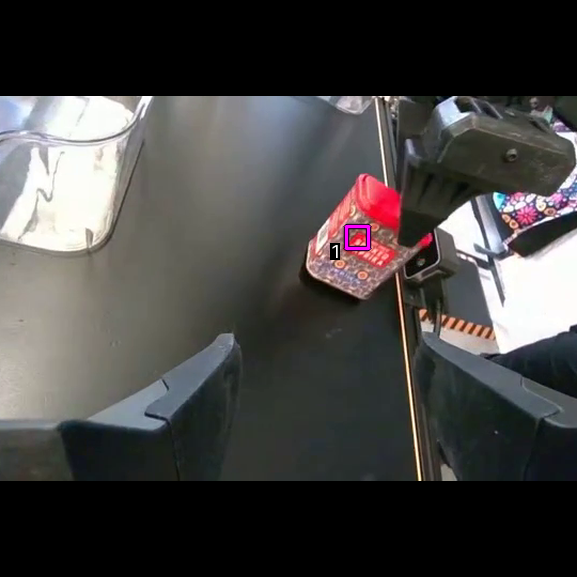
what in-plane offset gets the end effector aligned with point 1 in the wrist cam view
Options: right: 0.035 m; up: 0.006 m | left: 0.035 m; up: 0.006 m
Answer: right: 0.035 m; up: 0.006 m
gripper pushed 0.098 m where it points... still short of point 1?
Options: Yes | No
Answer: Yes
